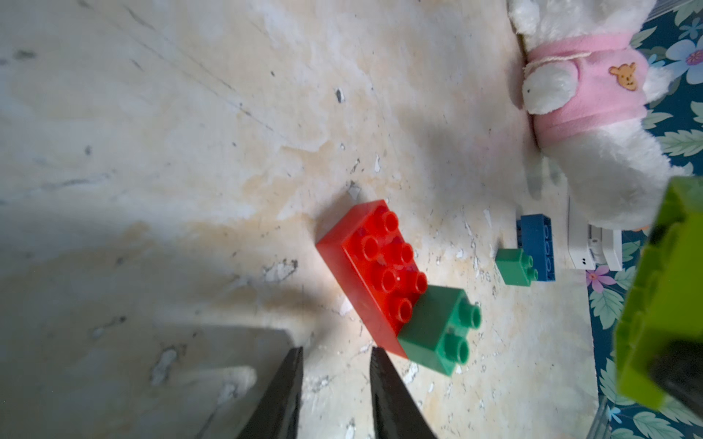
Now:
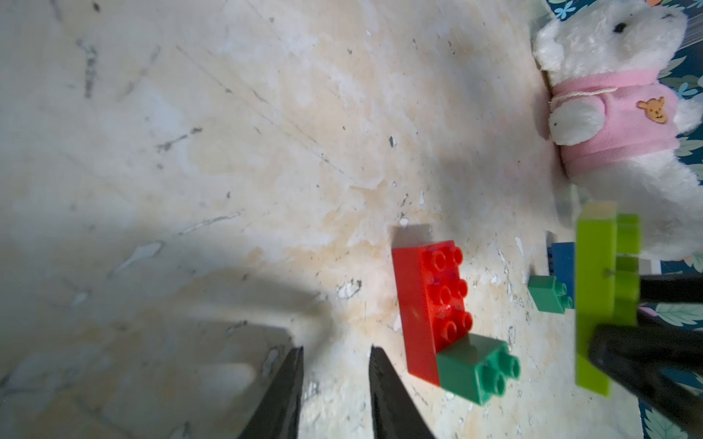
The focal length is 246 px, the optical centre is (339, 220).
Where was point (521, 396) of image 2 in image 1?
[485, 370]
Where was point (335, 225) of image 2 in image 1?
[260, 194]
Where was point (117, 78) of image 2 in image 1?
out of view
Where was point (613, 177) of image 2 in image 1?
[583, 147]
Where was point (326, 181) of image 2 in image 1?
[247, 138]
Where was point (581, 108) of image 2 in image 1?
[555, 73]
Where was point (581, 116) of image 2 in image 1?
[554, 81]
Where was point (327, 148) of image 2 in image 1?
[247, 97]
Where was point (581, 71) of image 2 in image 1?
[557, 34]
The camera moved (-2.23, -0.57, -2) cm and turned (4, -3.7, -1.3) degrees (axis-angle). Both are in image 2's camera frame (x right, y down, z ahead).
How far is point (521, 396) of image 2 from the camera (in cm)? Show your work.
In image 1: (485, 370)
Lens distortion: small, but non-square pixels can throw off triangulation
Depth ≈ 20.0 cm
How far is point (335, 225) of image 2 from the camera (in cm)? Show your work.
In image 1: (260, 194)
Lens distortion: small
Without the rotation = (260, 194) rotated by (-4, 3.7, 1.3) degrees = (278, 210)
Parallax in x = 278 − 335 = -57 px
Pixels from centre = 278 − 339 = -61 px
Depth = (focal length × move right − pixels from centre × move ahead) ÷ parallax = (246 × (-2.23) − (-61) × (-2)) ÷ (-57) = (-548.58 − 122) ÷ (-57) = -670.58 ÷ (-57) = 11.8 cm
